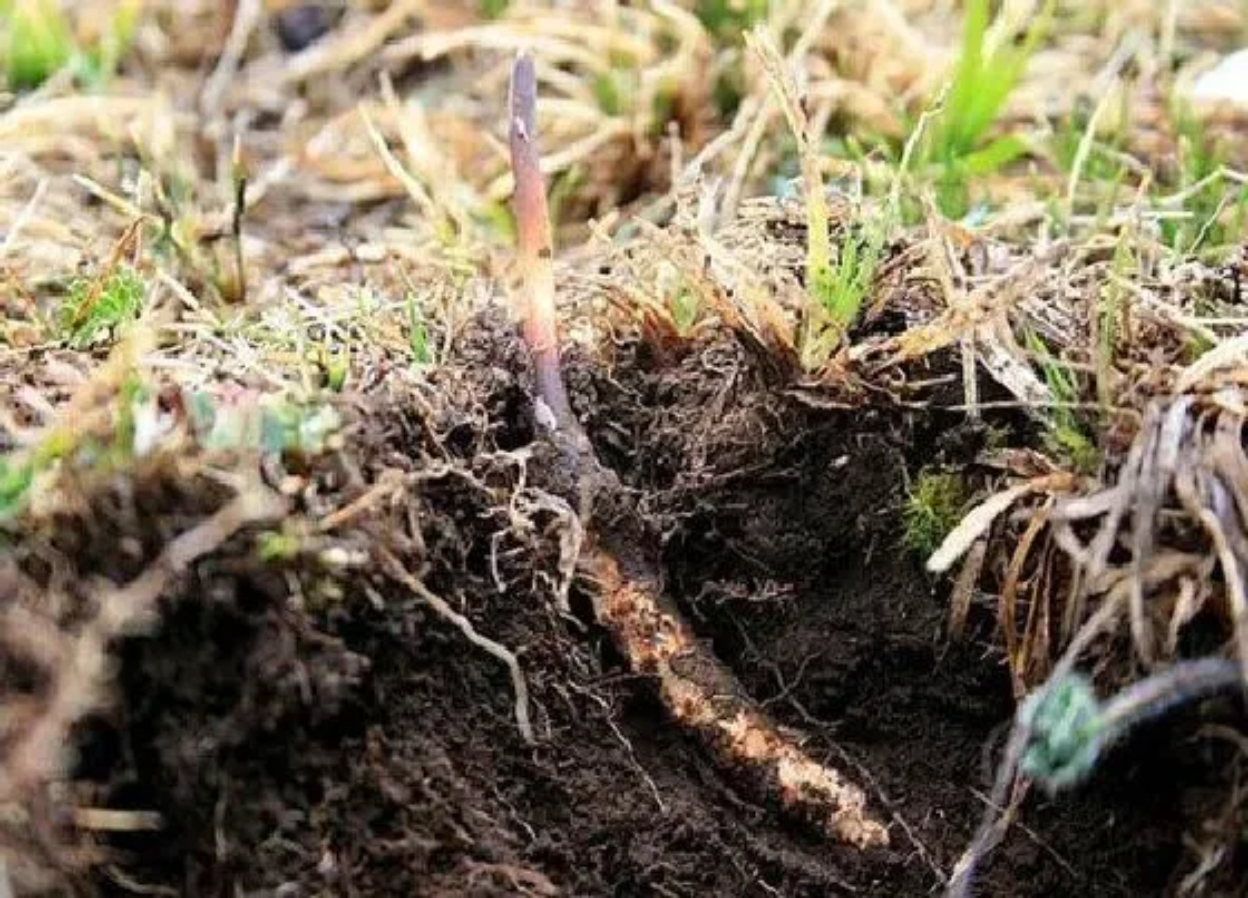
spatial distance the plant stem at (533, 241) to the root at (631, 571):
35 millimetres
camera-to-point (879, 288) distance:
275 millimetres
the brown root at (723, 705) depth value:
260 millimetres
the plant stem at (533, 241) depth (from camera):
264 millimetres
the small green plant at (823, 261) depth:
266 millimetres
